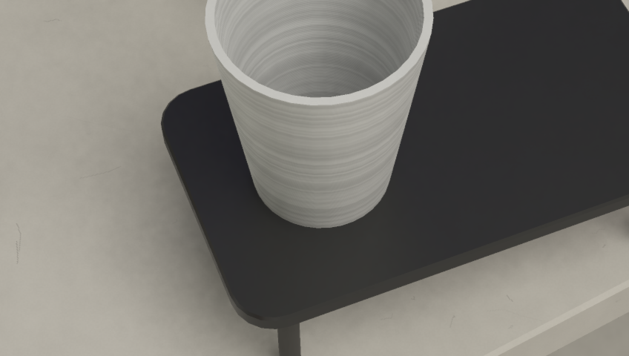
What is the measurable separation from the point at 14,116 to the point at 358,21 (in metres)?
0.193

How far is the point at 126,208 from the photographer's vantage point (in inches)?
24.57

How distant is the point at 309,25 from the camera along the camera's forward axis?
21.06 inches

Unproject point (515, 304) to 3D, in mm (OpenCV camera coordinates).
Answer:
(81, 51, 596)

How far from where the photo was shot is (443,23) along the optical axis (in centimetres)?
59.9

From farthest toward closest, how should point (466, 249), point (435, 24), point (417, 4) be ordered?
point (435, 24) > point (466, 249) > point (417, 4)

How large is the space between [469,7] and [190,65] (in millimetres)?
135

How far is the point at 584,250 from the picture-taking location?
2.001 ft

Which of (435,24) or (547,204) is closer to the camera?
(547,204)

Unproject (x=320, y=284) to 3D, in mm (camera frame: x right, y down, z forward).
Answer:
(2, 38, 534)

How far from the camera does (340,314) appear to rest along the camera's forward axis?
0.595 m

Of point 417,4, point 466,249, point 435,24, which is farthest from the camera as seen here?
point 435,24

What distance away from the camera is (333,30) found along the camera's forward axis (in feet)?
1.761

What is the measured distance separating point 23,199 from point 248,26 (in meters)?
0.160

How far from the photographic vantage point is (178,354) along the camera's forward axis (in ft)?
1.923

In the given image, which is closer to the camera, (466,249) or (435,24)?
(466,249)

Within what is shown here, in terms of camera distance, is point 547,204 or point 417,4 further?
point 547,204

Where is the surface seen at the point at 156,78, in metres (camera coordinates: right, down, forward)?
(-0.070, -0.044, 0.661)

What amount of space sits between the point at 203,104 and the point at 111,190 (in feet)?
0.244

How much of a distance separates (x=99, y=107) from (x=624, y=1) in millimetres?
244

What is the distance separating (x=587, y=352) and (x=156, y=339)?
73.3 centimetres

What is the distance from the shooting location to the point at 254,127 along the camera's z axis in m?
0.495

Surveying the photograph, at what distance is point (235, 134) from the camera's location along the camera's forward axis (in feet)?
1.871
